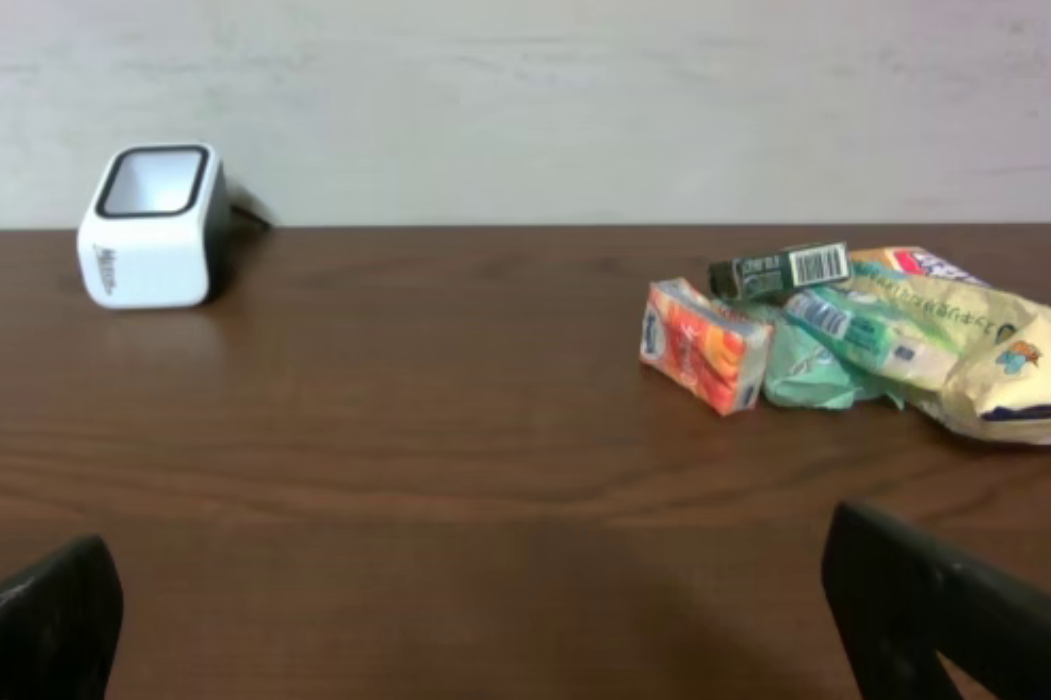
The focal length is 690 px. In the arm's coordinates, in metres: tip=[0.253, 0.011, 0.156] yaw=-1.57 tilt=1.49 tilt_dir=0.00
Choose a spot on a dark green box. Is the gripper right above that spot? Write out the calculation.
Dark green box: at (779, 271)
Going straight down, the gripper lands: below the picture
Error right in the picture ≈ 0.183 m
Error up in the picture ≈ 0.294 m
Picture right, in the arm's axes = (cos(yaw), sin(yaw)) = (cos(-1.57), sin(-1.57)) = (0.001, -1.000)
Picture up, in the arm's axes = (-sin(yaw), cos(yaw)) = (1.000, 0.001)
Move = error right · picture right + error up · picture up = 0.183 · (0.001, -1.000) + 0.294 · (1.000, 0.001) = (0.294, -0.183) m
Goal = tip + move = (0.253, 0.011) + (0.294, -0.183) = (0.547, -0.172) m
Length of the move = √(0.294² + (-0.183)²) = 0.346 m
Lined up (within 0.02 m)? 0.346 ≥ 0.02, so no
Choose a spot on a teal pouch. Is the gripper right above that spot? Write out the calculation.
Teal pouch: at (809, 373)
Going straight down, the gripper lands: below the picture
Error right in the picture ≈ 0.188 m
Error up in the picture ≈ 0.247 m
Picture right, in the arm's axes = (cos(yaw), sin(yaw)) = (cos(-1.57), sin(-1.57)) = (0.001, -1.000)
Picture up, in the arm's axes = (-sin(yaw), cos(yaw)) = (1.000, 0.001)
Move = error right · picture right + error up · picture up = 0.188 · (0.001, -1.000) + 0.247 · (1.000, 0.001) = (0.247, -0.188) m
Goal = tip + move = (0.253, 0.011) + (0.247, -0.188) = (0.500, -0.177) m
Length of the move = √(0.247² + (-0.188)²) = 0.310 m
Lined up (within 0.02 m)? 0.310 ≥ 0.02, so no
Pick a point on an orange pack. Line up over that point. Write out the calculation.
Orange pack: at (703, 350)
Going straight down, the gripper lands: below the picture
Error right in the picture ≈ 0.131 m
Error up in the picture ≈ 0.252 m
Picture right, in the arm's axes = (cos(yaw), sin(yaw)) = (cos(-1.57), sin(-1.57)) = (0.001, -1.000)
Picture up, in the arm's axes = (-sin(yaw), cos(yaw)) = (1.000, 0.001)
Move = error right · picture right + error up · picture up = 0.131 · (0.001, -1.000) + 0.252 · (1.000, 0.001) = (0.252, -0.131) m
Goal = tip + move = (0.253, 0.011) + (0.252, -0.131) = (0.505, -0.120) m
Length of the move = √(0.252² + (-0.131)²) = 0.284 m
Already lined up (within 0.02 m)? 0.284 ≥ 0.02, so no
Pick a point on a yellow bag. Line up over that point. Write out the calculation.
Yellow bag: at (1001, 356)
Going straight down, the gripper lands: below the picture
Error right in the picture ≈ 0.252 m
Error up in the picture ≈ 0.207 m
Picture right, in the arm's axes = (cos(yaw), sin(yaw)) = (cos(-1.57), sin(-1.57)) = (0.001, -1.000)
Picture up, in the arm's axes = (-sin(yaw), cos(yaw)) = (1.000, 0.001)
Move = error right · picture right + error up · picture up = 0.252 · (0.001, -1.000) + 0.207 · (1.000, 0.001) = (0.207, -0.252) m
Goal = tip + move = (0.253, 0.011) + (0.207, -0.252) = (0.460, -0.241) m
Length of the move = √(0.207² + (-0.252)²) = 0.326 m
Already lined up (within 0.02 m)? 0.326 ≥ 0.02, so no
